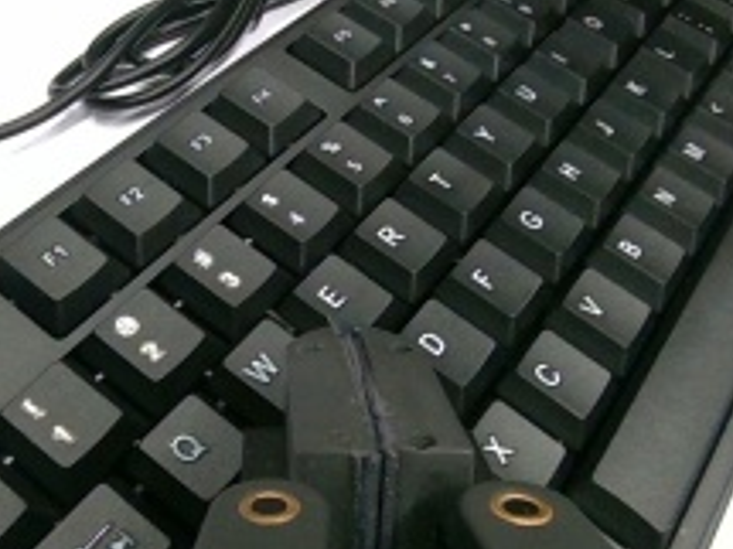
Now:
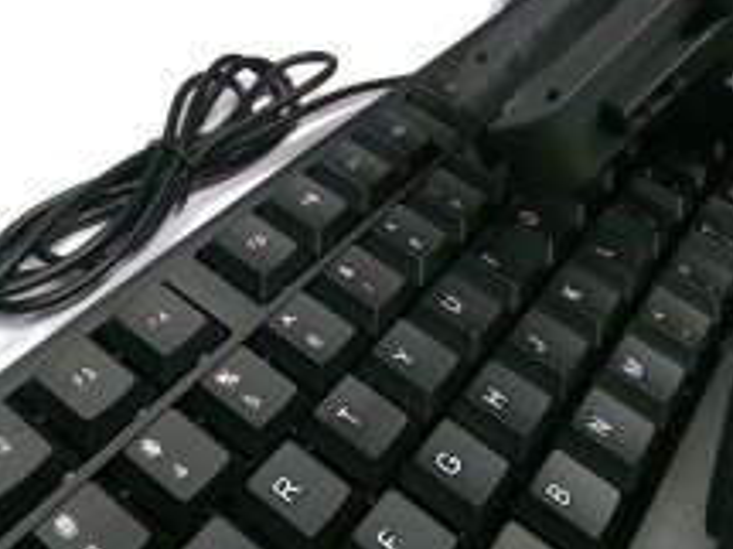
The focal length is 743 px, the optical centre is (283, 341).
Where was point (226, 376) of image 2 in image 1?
[329, 145]
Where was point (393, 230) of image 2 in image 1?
[468, 30]
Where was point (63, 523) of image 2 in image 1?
[200, 256]
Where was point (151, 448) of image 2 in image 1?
[269, 200]
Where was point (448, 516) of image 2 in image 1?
[532, 262]
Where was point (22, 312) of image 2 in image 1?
[121, 108]
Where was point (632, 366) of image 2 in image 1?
[693, 150]
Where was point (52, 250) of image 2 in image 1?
[143, 54]
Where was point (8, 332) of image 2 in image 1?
[110, 128]
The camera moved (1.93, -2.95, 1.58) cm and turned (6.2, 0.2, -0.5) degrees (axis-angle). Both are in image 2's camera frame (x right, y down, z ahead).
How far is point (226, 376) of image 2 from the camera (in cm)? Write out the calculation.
Match in image 1: (329, 145)
Lens distortion: small
Corrected for the turn = (329, 145) rotated by (-6.2, -0.2, 0.5) degrees = (327, 229)
Disparity in y = 229 - 376 = -147 px
Pixels from centre = 229 - 341 = -112 px
Depth = (focal length · move down - pixels from centre · move ahead) / disparity = (743 · (-2.95) - (-112) · 1.58) / (-147) = (-2191.85 - (-176.96)) / (-147) = -2014.89 / (-147) = 13.7 cm
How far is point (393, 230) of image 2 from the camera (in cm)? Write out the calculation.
Match in image 1: (468, 30)
Lens distortion: small
Corrected for the turn = (468, 30) rotated by (-6.2, -0.2, 0.5) degrees = (461, 122)
Disparity in y = 122 - 230 = -108 px
Pixels from centre = 122 - 341 = -219 px
Depth = (focal length · move down - pixels from centre · move ahead) / disparity = (743 · (-2.95) - (-219) · 1.58) / (-108) = (-2191.85 - (-346.02)) / (-108) = -1845.83 / (-108) = 17.1 cm
